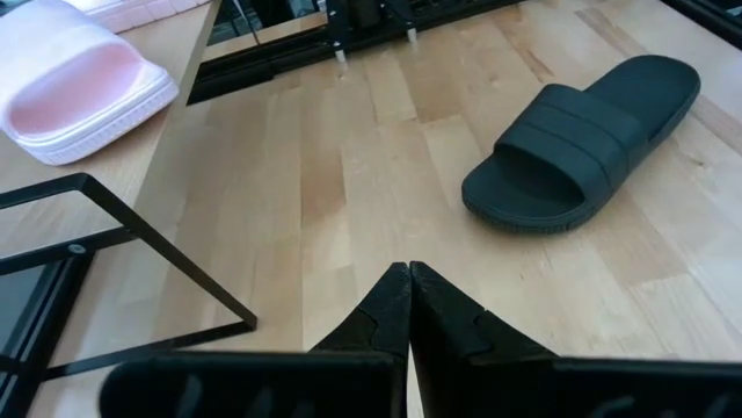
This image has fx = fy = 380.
If a detector's box slid from the pink slide near <84, 88> onto the black slide near <583, 135> by mistake, did it slide right or left?
Answer:
right
From the camera's view, to catch the black slide near <583, 135> before it topples sideways into the pink slide near <84, 88>, put the support on its left or right side?
Answer:
left
If the robot must leave behind whichever item appears nearer the top of the photo, which of the pink slide near <84, 88> or the textured footbed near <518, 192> does it take?
Answer:
the textured footbed
A horizontal line sweeps down the photo from the top edge. Which of the pink slide near <84, 88> or the textured footbed does it touch first?
Answer:
the pink slide
Hit the textured footbed from its left side, as seen in the image: would it move toward the picture's middle?
Answer:
no
